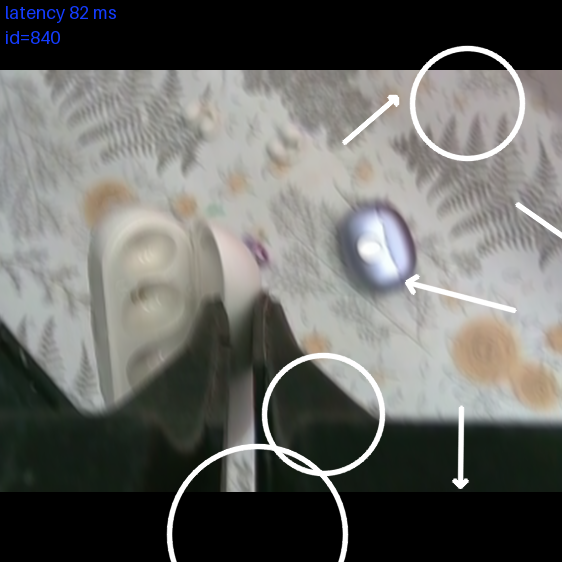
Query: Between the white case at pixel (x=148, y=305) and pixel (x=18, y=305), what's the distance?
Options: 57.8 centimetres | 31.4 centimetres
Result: 31.4 centimetres
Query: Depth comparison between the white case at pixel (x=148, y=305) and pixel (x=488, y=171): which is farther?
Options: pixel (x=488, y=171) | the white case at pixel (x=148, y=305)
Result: pixel (x=488, y=171)
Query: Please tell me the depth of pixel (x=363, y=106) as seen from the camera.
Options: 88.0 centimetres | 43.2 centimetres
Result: 43.2 centimetres
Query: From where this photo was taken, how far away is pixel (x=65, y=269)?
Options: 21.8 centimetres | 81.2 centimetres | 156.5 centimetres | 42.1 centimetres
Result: 42.1 centimetres
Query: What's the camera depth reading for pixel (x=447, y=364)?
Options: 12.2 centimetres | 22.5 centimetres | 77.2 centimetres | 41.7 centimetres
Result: 41.7 centimetres
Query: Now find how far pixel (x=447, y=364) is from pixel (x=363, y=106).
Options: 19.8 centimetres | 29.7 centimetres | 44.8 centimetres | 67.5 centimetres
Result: 19.8 centimetres
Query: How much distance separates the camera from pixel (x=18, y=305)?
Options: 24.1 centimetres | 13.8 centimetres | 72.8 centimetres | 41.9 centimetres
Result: 41.9 centimetres
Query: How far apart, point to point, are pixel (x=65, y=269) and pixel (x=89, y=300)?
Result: 2.9 centimetres
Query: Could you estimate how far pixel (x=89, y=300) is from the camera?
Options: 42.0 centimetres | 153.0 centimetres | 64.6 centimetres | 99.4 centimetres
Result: 42.0 centimetres
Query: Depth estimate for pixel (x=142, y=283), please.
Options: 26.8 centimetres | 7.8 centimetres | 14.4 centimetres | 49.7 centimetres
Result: 14.4 centimetres
